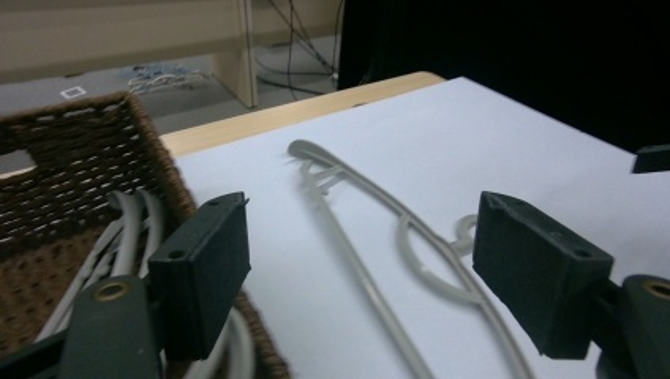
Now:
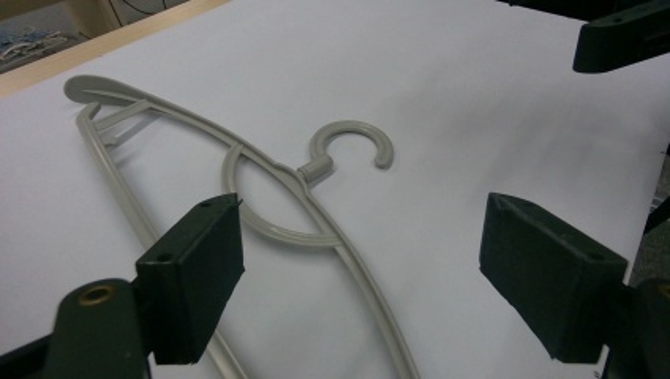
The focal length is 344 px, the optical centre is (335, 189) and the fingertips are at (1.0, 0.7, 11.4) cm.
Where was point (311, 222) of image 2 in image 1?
[461, 283]
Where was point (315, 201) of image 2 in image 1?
[465, 267]
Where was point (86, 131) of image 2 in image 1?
[308, 180]
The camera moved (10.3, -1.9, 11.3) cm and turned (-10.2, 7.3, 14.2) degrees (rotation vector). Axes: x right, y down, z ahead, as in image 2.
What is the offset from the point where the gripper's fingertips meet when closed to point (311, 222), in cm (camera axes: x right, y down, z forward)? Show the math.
In image 1: (461, 283)
Lens distortion: small
With the camera's turn undone = (461, 283) rotated by (10.2, -7.3, -14.2) degrees = (422, 192)
Parallax in x = 422 - 311 = 111 px
Pixels from centre = 422 - 335 = 87 px
Depth = (focal length · move right - pixels from centre · move ahead) / parallax = (344 · 10.3 - 87 · 11.3) / 111 = (3543.2 - 983.1) / 111 = 2560.1 / 111 = 23.1 cm
Right of the camera = (x - centre x) · depth / focal length = (311 - 335) · 23.1 / 344 = -1.6 cm
Down from the camera = (y - centre y) · depth / focal length = (222 - 189) · 23.1 / 344 = 2.2 cm
Offset = (right, down, depth) - fingertips = (-1.6, 2.2, 23.1) - (1.0, 0.7, 11.4) = (-2.6, 1.5, 11.7) cm
Between the fingers? no
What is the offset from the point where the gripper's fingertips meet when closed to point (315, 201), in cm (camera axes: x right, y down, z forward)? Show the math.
In image 1: (465, 267)
Lens distortion: small
With the camera's turn undone = (465, 267) rotated by (10.2, -7.3, -14.2) degrees = (422, 176)
Parallax in x = 422 - 315 = 107 px
Pixels from centre = 422 - 335 = 87 px
Depth = (focal length · move right - pixels from centre · move ahead) / parallax = (344 · 10.3 - 87 · 11.3) / 107 = (3543.2 - 983.1) / 107 = 2560.1 / 107 = 23.9 cm
Right of the camera = (x - centre x) · depth / focal length = (315 - 335) · 23.9 / 344 = -1.4 cm
Down from the camera = (y - centre y) · depth / focal length = (201 - 189) · 23.9 / 344 = 0.8 cm
Offset = (right, down, depth) - fingertips = (-1.4, 0.8, 23.9) - (1.0, 0.7, 11.4) = (-2.4, 0.1, 12.5) cm
Between the fingers? no
